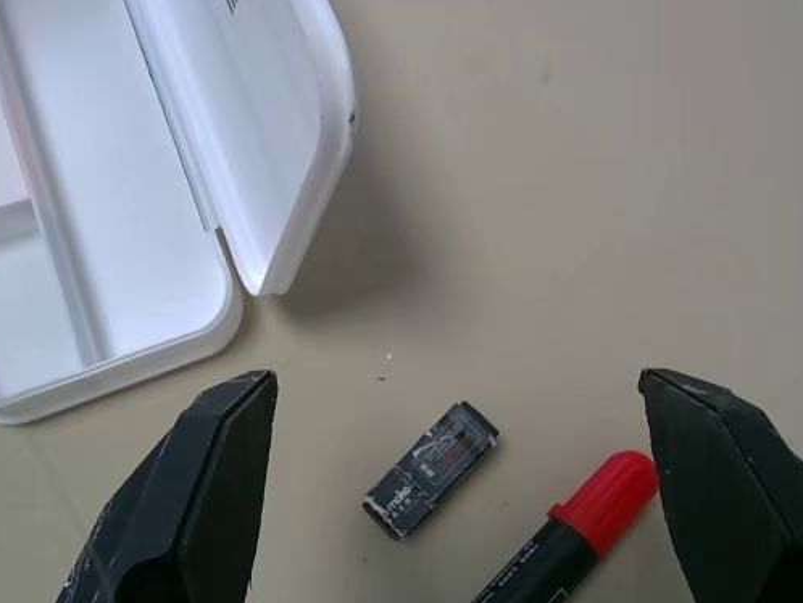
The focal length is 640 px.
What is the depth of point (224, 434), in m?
0.10
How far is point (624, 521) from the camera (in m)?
0.19
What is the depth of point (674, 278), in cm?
21.7
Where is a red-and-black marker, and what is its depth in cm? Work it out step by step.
Location: (582, 528)
Edge pixels: (524, 547), (573, 591)
Span in pixels = √((573 - 524)² + (591 - 547)²) = 66 px
Physical span ≈ 1.8 cm
Depth = focal length × physical span / span in pixels = 640 × 1.8 / 66 = 17.5 cm
